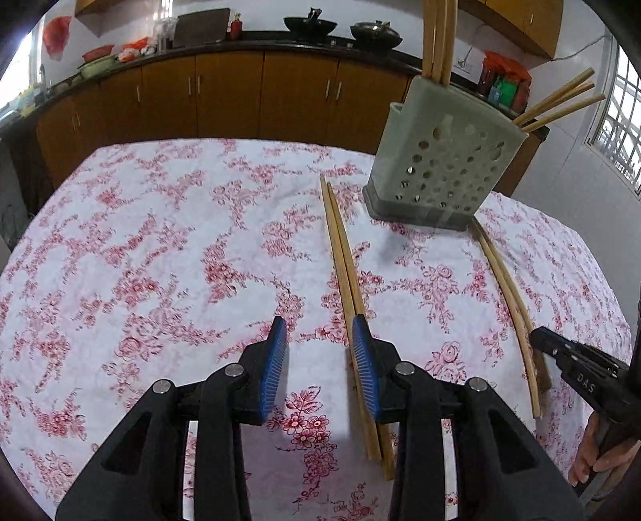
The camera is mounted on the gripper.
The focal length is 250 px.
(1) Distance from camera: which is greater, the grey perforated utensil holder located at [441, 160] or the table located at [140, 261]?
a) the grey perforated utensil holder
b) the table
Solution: a)
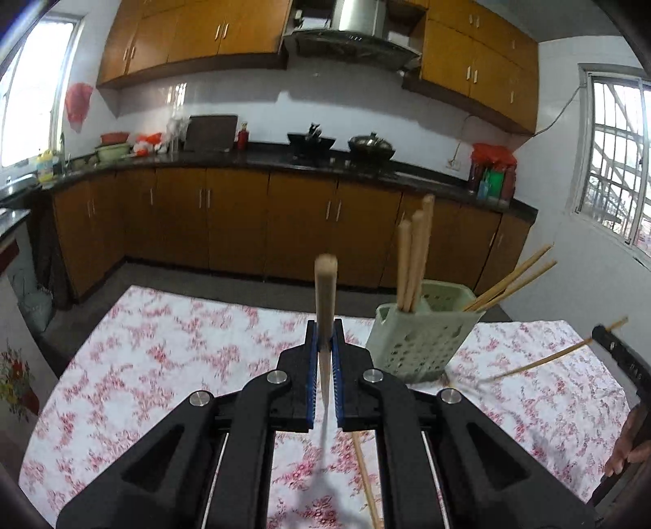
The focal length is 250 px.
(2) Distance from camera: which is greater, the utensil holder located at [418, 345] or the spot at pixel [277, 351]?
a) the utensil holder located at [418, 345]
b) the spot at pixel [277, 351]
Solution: b)
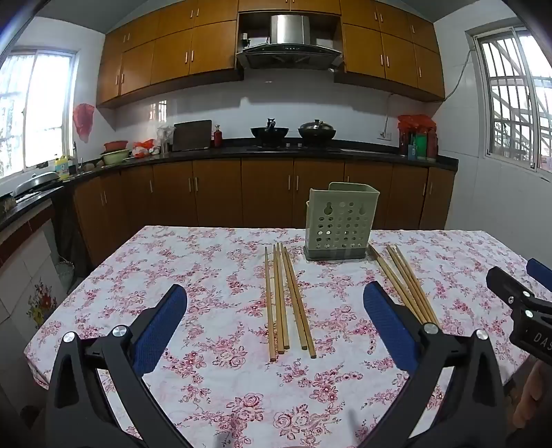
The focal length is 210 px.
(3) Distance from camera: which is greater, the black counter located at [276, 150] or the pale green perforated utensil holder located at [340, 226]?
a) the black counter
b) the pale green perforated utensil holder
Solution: a)
